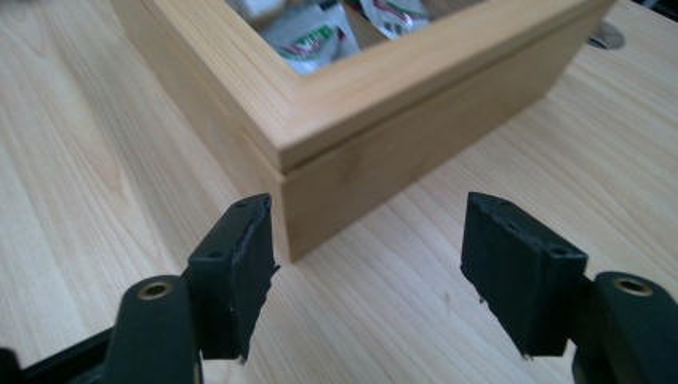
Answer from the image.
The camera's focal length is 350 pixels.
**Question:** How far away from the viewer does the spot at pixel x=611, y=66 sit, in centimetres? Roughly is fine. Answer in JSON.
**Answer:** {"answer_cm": 29}

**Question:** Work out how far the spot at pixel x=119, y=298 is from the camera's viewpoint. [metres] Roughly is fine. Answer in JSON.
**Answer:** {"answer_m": 0.16}

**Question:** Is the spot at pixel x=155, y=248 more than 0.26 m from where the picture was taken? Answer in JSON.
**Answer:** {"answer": false}

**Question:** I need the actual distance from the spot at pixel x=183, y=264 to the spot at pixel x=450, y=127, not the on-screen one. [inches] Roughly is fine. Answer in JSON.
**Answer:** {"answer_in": 6}

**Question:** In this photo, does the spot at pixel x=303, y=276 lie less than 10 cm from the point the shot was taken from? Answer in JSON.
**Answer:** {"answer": false}

